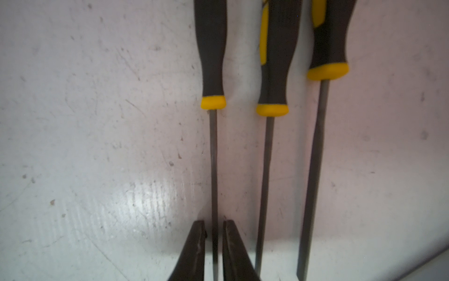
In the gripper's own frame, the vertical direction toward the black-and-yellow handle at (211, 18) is up.
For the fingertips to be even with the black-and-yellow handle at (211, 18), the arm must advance 0.7 inches.
